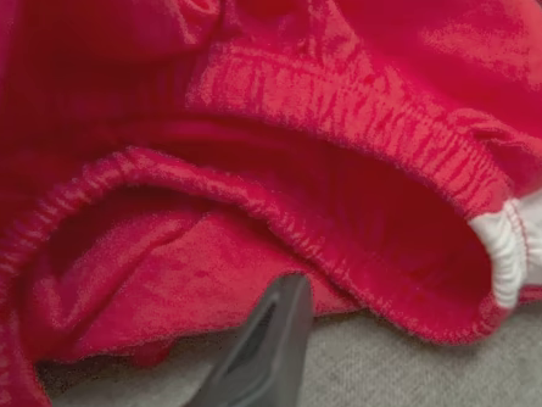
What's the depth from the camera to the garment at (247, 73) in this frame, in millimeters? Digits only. 145
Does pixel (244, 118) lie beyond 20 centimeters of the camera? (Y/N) N.
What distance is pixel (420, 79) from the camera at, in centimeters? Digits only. 15.1
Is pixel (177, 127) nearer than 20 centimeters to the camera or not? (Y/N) Y.
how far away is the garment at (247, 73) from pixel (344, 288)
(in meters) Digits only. 0.055
